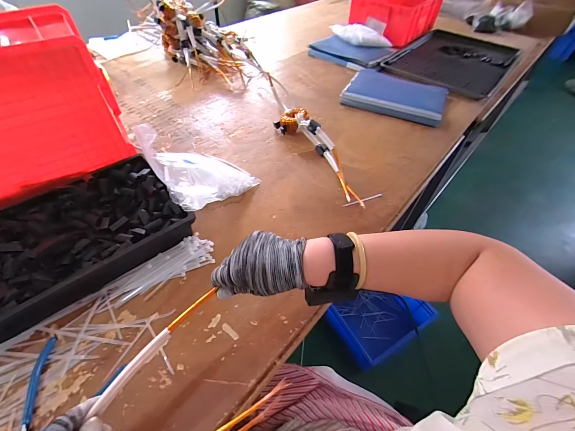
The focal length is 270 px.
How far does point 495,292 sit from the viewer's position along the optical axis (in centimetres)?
26.8

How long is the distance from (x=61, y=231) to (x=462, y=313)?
0.642 meters

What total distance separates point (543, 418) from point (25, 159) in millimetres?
776

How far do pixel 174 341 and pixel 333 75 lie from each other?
0.989 meters

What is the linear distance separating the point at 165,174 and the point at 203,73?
0.603 metres

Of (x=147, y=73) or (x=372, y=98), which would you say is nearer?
(x=372, y=98)

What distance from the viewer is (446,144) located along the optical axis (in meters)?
0.751

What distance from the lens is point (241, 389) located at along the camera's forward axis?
379 mm

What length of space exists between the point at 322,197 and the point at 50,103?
0.538 meters

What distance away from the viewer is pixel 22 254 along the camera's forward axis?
45.2cm

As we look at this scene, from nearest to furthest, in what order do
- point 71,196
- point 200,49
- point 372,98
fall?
point 71,196
point 372,98
point 200,49

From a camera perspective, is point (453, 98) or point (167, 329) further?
point (453, 98)

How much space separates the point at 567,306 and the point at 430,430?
0.163 meters

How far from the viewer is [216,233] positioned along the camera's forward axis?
1.781 feet

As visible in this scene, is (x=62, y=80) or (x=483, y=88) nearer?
(x=62, y=80)

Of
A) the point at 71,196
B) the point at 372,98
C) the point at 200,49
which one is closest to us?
the point at 71,196

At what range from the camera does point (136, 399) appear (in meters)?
0.366

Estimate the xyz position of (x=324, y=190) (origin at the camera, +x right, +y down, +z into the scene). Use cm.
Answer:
(8.6, -5.8, 63.4)

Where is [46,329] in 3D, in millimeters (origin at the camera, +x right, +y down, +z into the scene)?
(-374, 177, 419)

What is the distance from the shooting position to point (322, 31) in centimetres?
125.2

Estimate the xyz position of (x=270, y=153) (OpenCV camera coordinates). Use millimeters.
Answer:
(-44, -164, 719)

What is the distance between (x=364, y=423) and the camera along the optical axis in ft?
1.421

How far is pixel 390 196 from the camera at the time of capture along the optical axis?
0.625 metres
